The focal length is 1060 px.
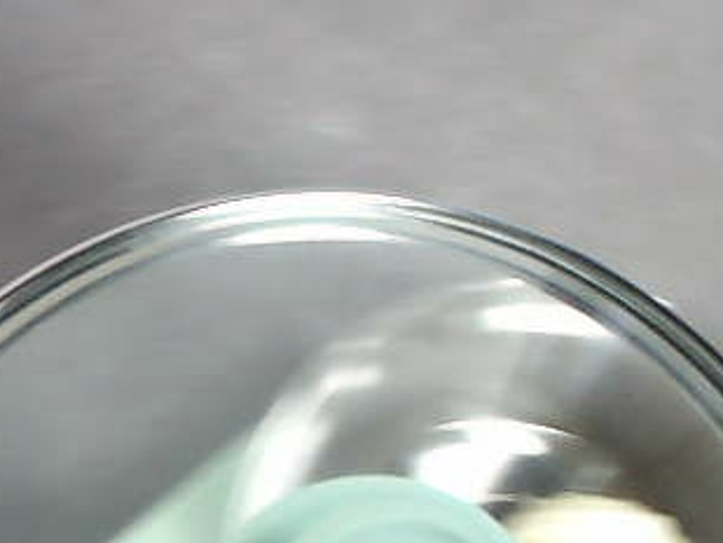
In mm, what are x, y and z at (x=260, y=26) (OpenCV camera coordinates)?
(-44, -107, 478)

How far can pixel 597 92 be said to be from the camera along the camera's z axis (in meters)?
0.483

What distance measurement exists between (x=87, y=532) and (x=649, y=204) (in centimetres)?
26.8

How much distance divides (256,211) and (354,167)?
0.925ft

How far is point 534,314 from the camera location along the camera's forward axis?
181 millimetres

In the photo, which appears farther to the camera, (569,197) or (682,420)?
(569,197)

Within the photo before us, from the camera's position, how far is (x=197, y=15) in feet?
1.564

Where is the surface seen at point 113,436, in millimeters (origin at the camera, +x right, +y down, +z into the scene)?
(-88, 59, 376)

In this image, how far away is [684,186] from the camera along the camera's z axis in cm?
46.7

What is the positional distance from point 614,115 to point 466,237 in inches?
12.64

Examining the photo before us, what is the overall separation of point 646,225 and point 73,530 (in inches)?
10.40

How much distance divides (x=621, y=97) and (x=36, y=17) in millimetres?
257

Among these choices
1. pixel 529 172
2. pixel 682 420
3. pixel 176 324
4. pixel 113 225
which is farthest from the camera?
pixel 529 172

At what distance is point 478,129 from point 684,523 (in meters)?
0.312

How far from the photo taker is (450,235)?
0.178 m

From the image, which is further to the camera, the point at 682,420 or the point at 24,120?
the point at 24,120

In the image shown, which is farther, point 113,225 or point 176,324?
point 113,225

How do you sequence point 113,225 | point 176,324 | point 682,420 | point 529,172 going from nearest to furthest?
1. point 682,420
2. point 176,324
3. point 113,225
4. point 529,172

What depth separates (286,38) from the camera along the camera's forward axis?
1.563ft

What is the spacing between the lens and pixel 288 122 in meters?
0.459

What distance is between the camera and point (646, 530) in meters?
0.179

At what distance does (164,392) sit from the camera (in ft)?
1.259

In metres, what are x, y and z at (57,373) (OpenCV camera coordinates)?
(-0.108, 0.036, 0.380)
